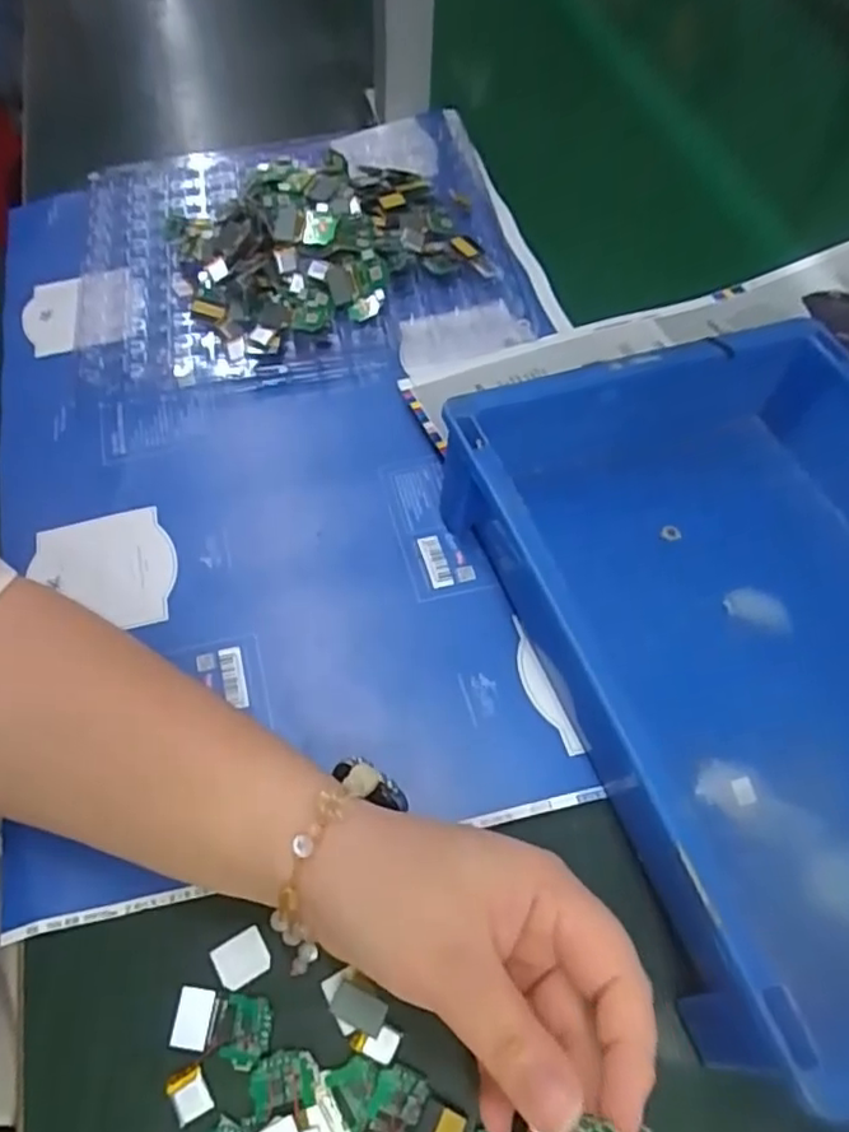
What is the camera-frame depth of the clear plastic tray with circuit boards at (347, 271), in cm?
50.1
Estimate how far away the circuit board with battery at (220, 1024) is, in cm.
29.4
